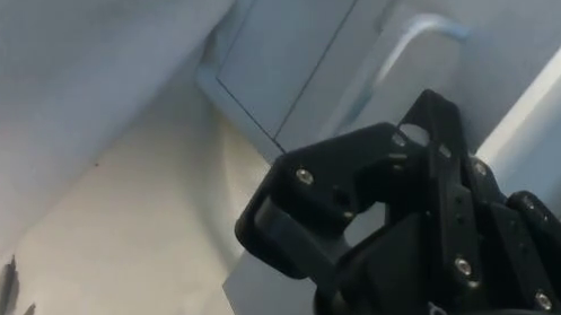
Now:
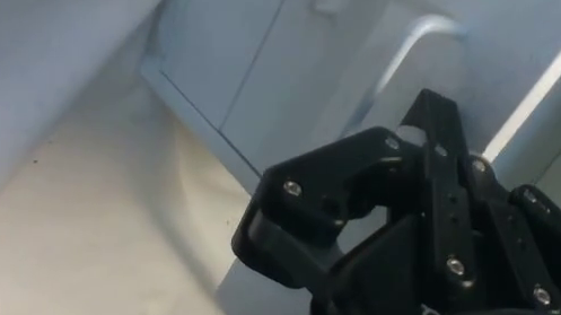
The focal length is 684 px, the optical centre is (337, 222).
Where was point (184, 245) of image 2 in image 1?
[222, 242]
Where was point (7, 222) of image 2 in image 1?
[66, 221]
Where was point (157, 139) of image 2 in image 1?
[206, 142]
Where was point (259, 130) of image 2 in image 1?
[314, 140]
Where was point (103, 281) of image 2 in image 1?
[146, 276]
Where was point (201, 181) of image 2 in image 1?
[243, 181]
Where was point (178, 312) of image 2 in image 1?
[211, 305]
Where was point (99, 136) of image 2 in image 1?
[155, 139]
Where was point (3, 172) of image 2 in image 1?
[69, 175]
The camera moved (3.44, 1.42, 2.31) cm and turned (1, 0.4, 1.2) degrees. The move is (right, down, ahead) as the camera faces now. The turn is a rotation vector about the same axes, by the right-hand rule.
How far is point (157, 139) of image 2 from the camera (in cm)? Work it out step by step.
In image 1: (206, 142)
Lens distortion: small
Without the rotation = (206, 142) rotated by (-1, -0.4, -1.2) degrees = (200, 157)
Parallax in x = 200 − 157 = 43 px
Pixels from centre = 200 − 337 = -137 px
Depth = (focal length × move right − pixels from centre × move ahead) / parallax = (684 × 3.44 − (-137) × 2.31) / 43 = (2352.96 − (-316.47)) / 43 = 2669.43 / 43 = 62.1 cm
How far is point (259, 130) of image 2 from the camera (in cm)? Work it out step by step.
In image 1: (314, 140)
Lens distortion: small
Without the rotation = (314, 140) rotated by (-1, -0.4, -1.2) degrees = (308, 153)
Parallax in x = 308 − 259 = 49 px
Pixels from centre = 308 − 337 = -29 px
Depth = (focal length × move right − pixels from centre × move ahead) / parallax = (684 × 3.44 − (-29) × 2.31) / 49 = (2352.96 − (-66.99)) / 49 = 2419.95 / 49 = 49.4 cm
